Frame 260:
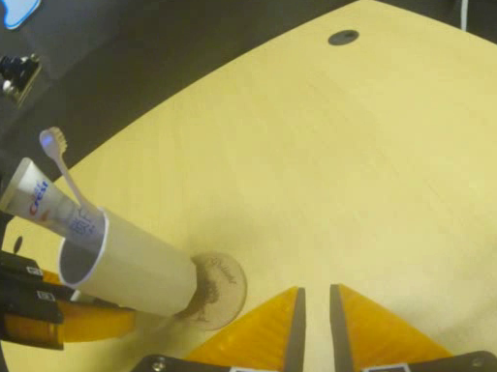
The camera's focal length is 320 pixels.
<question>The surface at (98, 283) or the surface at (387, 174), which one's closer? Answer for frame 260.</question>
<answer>surface at (98, 283)</answer>
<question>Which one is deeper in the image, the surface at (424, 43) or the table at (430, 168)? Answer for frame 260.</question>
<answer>surface at (424, 43)</answer>
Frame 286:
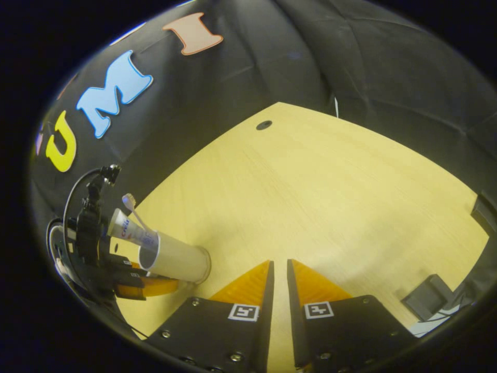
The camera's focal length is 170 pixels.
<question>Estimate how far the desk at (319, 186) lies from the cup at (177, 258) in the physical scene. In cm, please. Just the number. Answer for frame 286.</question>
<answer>26.3</answer>
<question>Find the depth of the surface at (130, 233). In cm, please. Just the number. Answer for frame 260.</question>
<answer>22.0</answer>
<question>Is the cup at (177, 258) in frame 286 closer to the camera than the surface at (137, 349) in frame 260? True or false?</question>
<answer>true</answer>
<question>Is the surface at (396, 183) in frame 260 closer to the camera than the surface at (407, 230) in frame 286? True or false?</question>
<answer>false</answer>
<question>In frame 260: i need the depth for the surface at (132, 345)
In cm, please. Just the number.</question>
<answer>29.0</answer>
